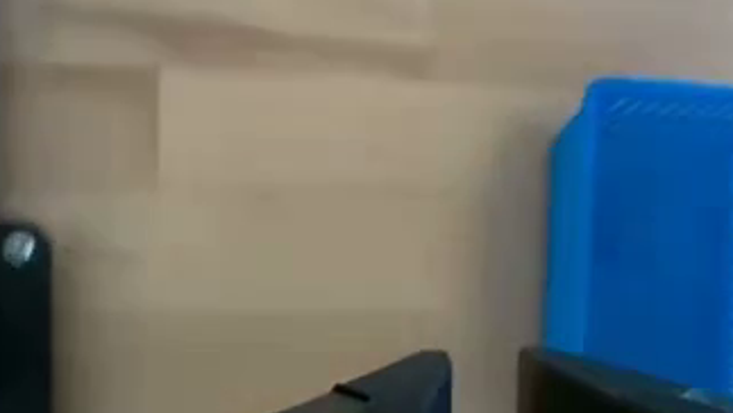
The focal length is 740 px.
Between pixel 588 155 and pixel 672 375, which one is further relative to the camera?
pixel 672 375

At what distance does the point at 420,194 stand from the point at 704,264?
13.8cm

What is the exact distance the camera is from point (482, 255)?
12.16 inches

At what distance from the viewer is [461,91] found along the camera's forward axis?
30.3 centimetres

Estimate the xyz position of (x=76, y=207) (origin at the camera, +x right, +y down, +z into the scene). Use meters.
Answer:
(-0.107, 0.001, 0.279)

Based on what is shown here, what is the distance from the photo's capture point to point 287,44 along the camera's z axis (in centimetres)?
29.0

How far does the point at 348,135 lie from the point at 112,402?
13.9 centimetres

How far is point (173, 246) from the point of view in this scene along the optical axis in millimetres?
287

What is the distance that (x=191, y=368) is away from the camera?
29.0 cm

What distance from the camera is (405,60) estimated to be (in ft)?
0.98

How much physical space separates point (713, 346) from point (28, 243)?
0.29 m

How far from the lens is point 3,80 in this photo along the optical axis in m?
0.27

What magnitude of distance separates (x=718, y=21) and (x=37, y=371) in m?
0.31

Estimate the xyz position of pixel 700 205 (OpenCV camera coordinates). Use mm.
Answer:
(151, 0, 325)

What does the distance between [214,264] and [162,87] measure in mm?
69

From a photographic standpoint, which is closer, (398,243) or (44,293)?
(44,293)

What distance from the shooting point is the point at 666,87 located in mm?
268

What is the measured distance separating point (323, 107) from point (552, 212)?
0.344 feet

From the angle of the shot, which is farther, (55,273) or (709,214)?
(709,214)

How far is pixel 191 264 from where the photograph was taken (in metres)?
0.29

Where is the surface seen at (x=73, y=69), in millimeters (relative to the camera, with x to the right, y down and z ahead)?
(-106, -49, 276)
